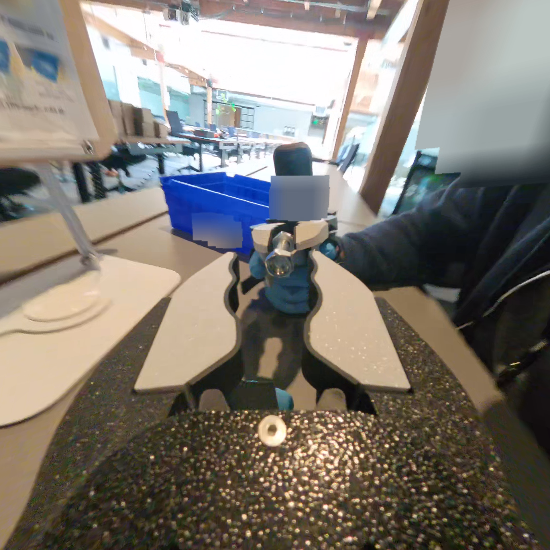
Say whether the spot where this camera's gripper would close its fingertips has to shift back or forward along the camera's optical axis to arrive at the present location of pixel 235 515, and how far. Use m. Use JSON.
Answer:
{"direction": "back", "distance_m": 0.104}

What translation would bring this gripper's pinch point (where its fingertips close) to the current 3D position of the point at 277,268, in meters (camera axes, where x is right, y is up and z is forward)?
(0.002, -0.008, 0.006)

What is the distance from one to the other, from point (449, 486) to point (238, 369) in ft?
0.181

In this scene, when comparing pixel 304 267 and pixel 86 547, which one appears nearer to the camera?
pixel 86 547

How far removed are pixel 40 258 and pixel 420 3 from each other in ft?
6.717

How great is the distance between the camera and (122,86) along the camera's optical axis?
194.53 inches

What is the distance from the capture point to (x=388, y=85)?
14.735ft

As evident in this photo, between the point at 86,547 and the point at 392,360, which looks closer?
the point at 86,547

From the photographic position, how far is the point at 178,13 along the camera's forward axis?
443.8 centimetres

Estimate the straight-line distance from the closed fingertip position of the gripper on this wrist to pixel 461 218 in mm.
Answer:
356

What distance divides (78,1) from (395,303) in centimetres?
55.3

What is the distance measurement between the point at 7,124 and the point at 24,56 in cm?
7.0

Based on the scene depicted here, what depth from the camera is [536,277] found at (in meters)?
0.229

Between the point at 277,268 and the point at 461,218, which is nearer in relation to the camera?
the point at 277,268

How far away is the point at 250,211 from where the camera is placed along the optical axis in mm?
388

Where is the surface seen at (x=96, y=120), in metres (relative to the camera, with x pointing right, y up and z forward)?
(-0.224, 0.194, 0.289)

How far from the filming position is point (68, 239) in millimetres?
393

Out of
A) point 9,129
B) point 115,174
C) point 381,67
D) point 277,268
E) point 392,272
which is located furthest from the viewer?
point 381,67

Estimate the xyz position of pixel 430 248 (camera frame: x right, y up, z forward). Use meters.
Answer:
(0.264, 0.046, 0.392)

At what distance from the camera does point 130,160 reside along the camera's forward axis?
7.598ft

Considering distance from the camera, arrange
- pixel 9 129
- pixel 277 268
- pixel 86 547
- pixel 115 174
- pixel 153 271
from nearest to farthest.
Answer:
1. pixel 86 547
2. pixel 277 268
3. pixel 9 129
4. pixel 153 271
5. pixel 115 174

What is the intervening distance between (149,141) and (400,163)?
121.93 inches

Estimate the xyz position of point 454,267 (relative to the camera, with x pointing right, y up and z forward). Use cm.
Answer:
(30.3, 1.2, 38.9)

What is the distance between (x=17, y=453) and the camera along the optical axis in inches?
5.87

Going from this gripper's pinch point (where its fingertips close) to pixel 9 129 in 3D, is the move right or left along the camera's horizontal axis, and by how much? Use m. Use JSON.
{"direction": "left", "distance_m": 0.240}

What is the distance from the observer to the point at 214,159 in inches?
185.04

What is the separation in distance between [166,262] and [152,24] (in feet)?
23.766
